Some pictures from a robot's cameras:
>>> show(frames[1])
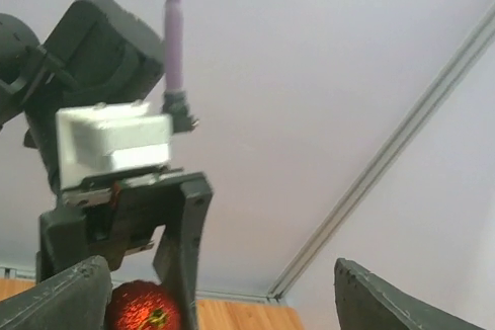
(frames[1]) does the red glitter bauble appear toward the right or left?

left

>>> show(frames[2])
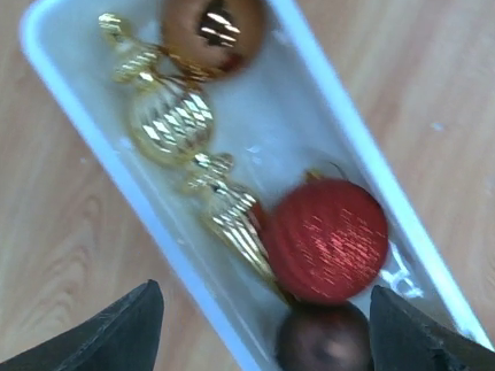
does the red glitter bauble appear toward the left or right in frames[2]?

right

